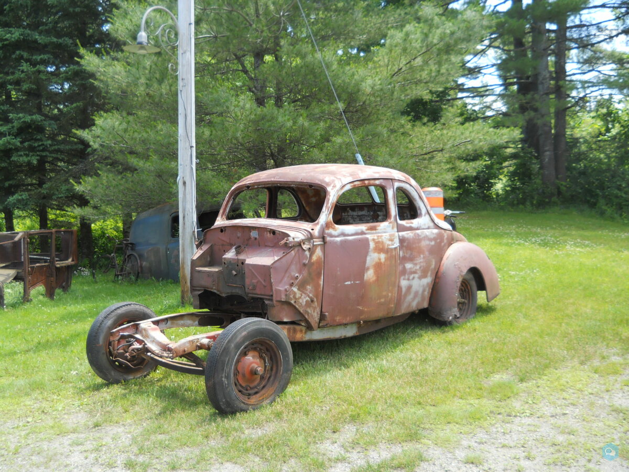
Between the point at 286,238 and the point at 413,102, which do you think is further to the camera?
the point at 413,102

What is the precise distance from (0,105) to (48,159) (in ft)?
6.64

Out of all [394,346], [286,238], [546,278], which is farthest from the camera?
[546,278]

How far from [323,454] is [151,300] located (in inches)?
262

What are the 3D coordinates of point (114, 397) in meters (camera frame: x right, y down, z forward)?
(-1.77, 1.42, 5.00)

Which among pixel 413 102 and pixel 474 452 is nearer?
pixel 474 452

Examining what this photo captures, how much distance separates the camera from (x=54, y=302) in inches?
414

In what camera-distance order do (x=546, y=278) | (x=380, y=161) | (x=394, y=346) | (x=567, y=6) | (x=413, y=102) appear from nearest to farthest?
(x=394, y=346) → (x=546, y=278) → (x=380, y=161) → (x=567, y=6) → (x=413, y=102)

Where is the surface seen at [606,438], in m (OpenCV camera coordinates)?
(2.07, 1.44, 4.01)

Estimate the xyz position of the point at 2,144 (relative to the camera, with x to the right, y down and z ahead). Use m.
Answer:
(-8.52, -2.50, 15.46)

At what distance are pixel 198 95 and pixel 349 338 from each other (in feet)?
21.1

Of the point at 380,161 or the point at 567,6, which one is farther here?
the point at 567,6

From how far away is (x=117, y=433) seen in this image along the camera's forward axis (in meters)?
4.29

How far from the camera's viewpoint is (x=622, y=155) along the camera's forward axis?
74.1ft

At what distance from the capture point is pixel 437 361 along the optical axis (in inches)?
222

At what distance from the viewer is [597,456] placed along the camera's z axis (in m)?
3.78

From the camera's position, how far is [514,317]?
728 centimetres

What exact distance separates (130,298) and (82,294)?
1.67 meters

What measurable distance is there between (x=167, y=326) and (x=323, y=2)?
9.27m

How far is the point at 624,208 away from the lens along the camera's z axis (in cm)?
2075

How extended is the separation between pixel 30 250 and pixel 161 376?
16937 millimetres

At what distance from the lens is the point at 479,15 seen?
13.0 meters

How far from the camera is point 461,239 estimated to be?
732cm
